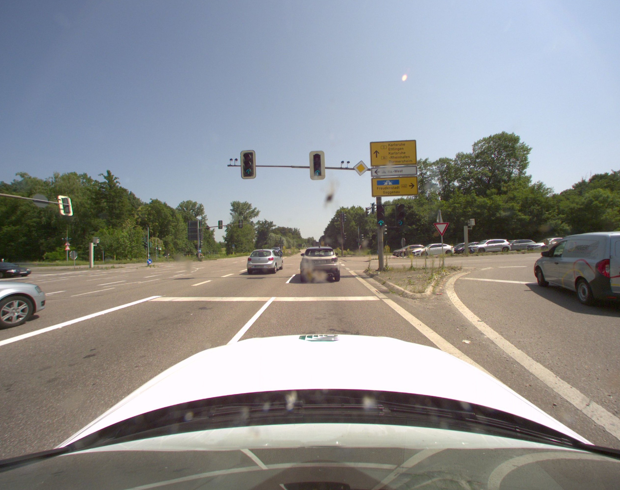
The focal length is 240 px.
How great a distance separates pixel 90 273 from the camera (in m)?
21.9

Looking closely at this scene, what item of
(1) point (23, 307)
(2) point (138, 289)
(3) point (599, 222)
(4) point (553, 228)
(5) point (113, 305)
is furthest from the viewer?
(3) point (599, 222)

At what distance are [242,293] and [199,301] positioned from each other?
1401 mm

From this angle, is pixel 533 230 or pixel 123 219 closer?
pixel 533 230

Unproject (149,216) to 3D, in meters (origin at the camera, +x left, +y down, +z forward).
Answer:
(47.73, -8.37, 72.22)

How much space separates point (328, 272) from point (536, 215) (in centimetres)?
4769

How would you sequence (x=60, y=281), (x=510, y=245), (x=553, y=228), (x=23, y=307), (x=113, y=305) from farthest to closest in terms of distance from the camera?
(x=553, y=228) → (x=510, y=245) → (x=60, y=281) → (x=113, y=305) → (x=23, y=307)

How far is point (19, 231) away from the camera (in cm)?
5802

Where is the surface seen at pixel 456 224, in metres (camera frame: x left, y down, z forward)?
(-27.98, -3.79, 44.69)

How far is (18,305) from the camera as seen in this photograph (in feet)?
16.4

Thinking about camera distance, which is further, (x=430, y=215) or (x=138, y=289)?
(x=430, y=215)

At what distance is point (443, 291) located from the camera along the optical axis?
752 cm

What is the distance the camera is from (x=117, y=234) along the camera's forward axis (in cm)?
4820

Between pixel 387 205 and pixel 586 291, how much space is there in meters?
71.3

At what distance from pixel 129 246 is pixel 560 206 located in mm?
81878

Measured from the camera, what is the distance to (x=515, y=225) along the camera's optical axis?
38.9 metres

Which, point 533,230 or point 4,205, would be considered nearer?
point 533,230

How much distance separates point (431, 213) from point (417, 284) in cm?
4859

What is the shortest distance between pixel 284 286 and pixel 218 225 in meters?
32.2

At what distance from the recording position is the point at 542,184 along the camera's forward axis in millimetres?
42381

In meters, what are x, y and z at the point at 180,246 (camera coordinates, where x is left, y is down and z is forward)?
(42.30, 0.45, 79.28)

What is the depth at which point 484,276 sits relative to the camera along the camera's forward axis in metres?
10.5

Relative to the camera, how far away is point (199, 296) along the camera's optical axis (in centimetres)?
767
